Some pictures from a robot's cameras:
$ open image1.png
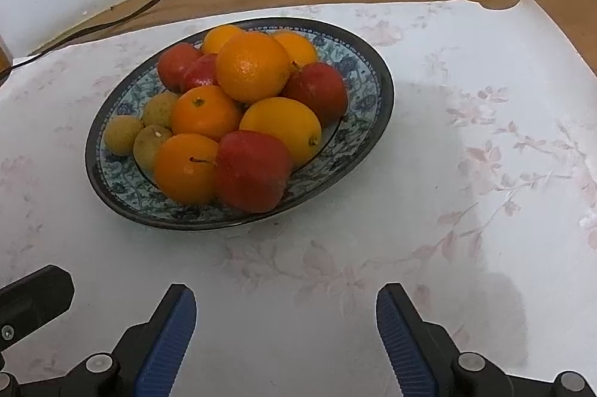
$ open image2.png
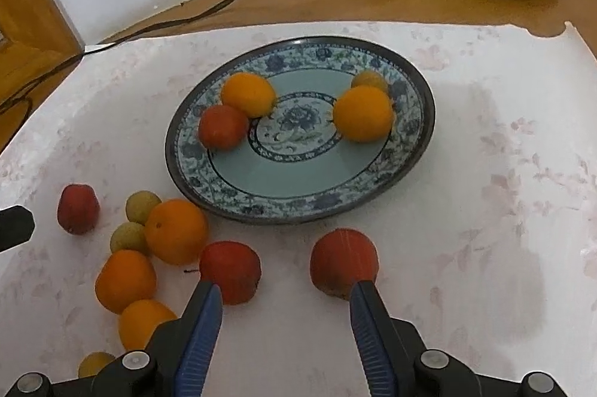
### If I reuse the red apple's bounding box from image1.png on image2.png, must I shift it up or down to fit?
down

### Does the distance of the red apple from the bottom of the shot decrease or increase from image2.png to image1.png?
increase

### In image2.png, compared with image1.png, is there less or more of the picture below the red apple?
less

